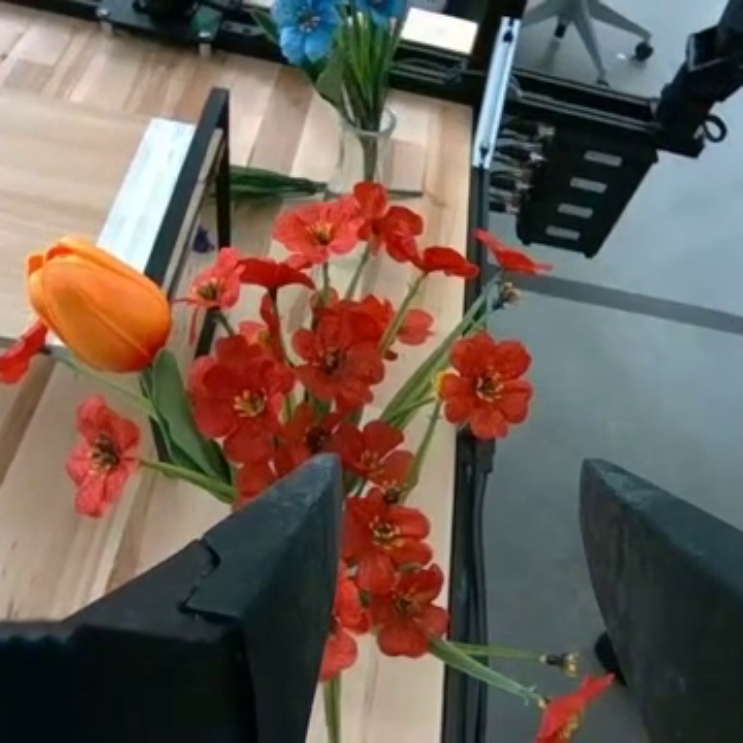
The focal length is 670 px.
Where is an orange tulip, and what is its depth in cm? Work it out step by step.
Position in the image: (104, 308)
Edge pixels: (66, 345), (121, 263)
Span in pixels = √((121 - 66)² + (345 - 263)²) = 99 px
Actual span ≈ 2.9 cm
Distance = focal length · actual span / span in pixels = 670 · 2.9 / 99 = 19.6 cm
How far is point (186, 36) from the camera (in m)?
0.723
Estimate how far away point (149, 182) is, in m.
0.424
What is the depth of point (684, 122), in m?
0.764
